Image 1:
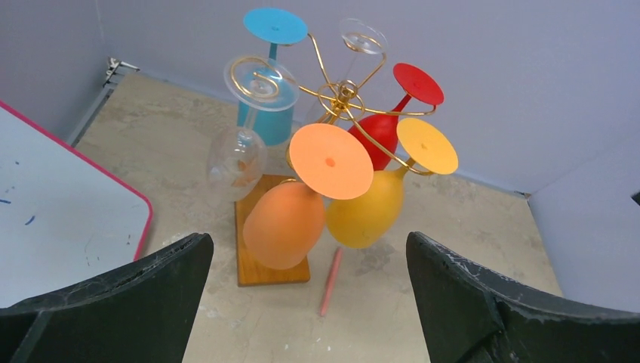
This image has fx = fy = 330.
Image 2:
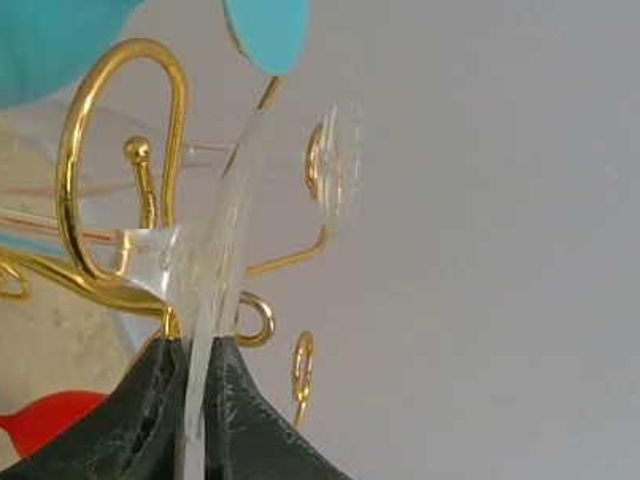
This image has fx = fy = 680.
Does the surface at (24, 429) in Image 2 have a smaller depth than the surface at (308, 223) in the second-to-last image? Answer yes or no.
no

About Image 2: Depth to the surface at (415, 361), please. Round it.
75 cm

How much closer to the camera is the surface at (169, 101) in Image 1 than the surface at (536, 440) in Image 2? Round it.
13 cm

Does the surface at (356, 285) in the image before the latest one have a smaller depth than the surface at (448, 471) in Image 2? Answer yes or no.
yes

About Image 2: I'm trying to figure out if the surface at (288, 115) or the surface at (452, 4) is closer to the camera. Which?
the surface at (452, 4)

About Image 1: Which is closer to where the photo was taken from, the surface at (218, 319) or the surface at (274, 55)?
the surface at (274, 55)

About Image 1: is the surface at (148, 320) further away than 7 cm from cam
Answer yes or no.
yes

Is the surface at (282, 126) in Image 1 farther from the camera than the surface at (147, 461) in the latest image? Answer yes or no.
yes

